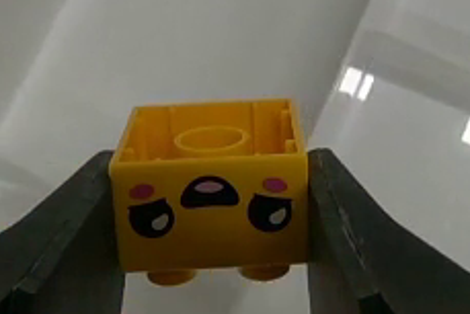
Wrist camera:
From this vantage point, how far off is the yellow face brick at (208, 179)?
The camera is separated from the yellow face brick at (208, 179) by 12.6 cm.
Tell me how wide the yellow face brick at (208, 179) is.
The yellow face brick at (208, 179) has a width of 3.0 cm.
